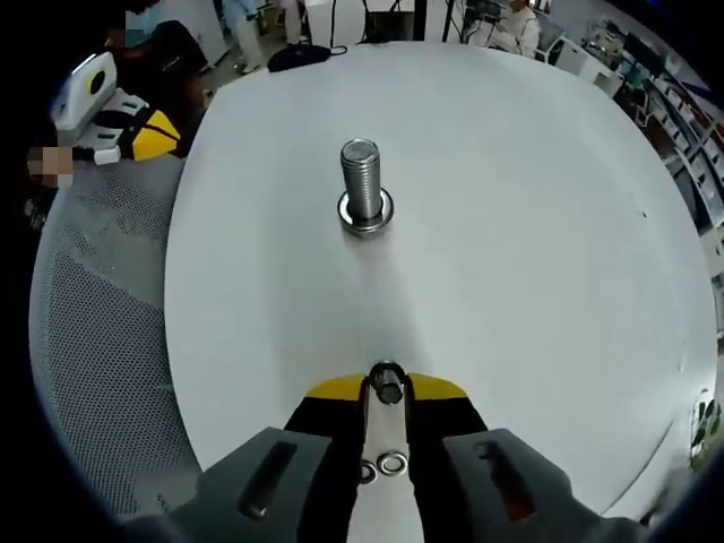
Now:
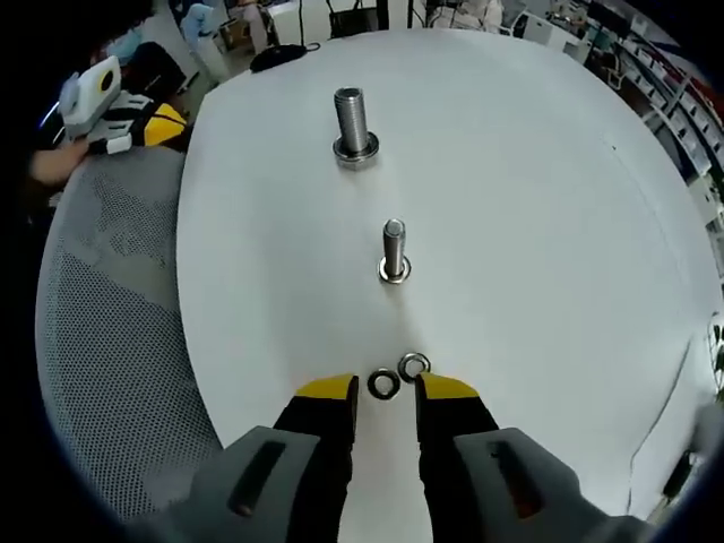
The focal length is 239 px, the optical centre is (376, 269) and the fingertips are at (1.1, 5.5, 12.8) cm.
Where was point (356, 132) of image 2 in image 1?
[367, 200]
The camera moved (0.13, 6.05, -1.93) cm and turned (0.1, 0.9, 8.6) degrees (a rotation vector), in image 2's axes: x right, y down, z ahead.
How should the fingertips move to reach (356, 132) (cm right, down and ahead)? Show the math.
In image 1: (367, 200)
Lens distortion: too large to triangulate
Estimated depth ≈ 15.1 cm
Right of the camera ≈ -1.4 cm
Down from the camera ≈ -9.8 cm
Offset = (right, down, depth) − fingertips = (-1.4, -9.8, 15.1) − (1.1, 5.5, 12.8) = (-2.5, -15.3, 2.3) cm
Between the fingers? no
